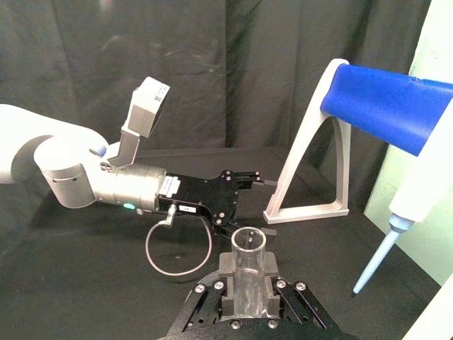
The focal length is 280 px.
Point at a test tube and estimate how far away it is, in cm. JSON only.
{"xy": [248, 239], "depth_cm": 14.2}
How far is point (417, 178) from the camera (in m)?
0.228
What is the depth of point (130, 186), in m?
0.337
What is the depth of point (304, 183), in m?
0.642
